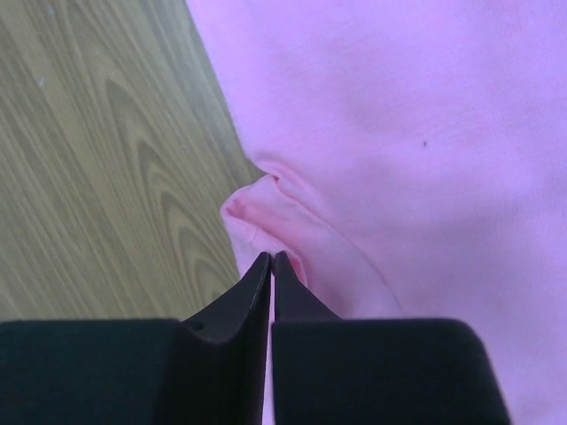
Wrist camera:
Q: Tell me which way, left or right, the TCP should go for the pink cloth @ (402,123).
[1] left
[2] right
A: 2
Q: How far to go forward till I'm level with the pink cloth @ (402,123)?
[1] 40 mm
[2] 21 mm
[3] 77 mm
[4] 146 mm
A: 1
